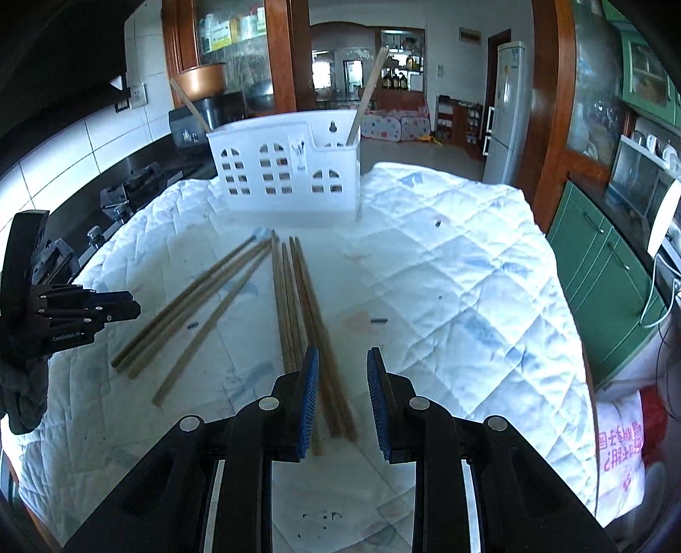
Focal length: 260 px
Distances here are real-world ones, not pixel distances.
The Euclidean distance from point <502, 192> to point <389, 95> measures 461.2 cm.
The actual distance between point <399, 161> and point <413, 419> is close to 314.4 cm.
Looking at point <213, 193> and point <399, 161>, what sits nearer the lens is point <213, 193>.
